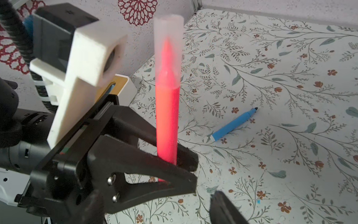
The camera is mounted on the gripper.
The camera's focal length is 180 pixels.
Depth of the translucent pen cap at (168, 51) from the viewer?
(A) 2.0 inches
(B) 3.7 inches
B
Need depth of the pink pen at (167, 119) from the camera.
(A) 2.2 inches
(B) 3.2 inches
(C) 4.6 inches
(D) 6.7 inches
C
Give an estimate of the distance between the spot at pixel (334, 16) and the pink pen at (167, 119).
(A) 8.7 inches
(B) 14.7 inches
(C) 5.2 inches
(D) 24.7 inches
D
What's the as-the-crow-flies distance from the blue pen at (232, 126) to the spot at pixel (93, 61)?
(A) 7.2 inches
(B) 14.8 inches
B
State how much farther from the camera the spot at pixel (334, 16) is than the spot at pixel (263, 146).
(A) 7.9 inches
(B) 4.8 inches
B
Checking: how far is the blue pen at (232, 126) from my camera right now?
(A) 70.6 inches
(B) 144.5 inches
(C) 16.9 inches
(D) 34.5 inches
C
